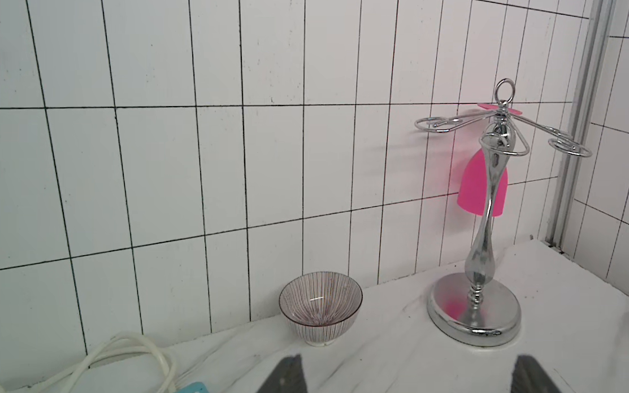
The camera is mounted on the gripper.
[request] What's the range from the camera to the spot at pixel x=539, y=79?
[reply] The camera is 64.5 centimetres from the spot at pixel x=539, y=79.
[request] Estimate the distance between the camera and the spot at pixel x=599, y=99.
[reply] 65.7 centimetres.
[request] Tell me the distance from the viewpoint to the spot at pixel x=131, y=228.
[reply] Roughly 51.6 centimetres.
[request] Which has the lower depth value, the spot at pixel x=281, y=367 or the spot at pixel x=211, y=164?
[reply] Looks like the spot at pixel x=281, y=367.
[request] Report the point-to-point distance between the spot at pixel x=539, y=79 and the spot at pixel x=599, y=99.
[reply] Estimated: 14.7 centimetres.
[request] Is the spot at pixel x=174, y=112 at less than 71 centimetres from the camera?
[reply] Yes.
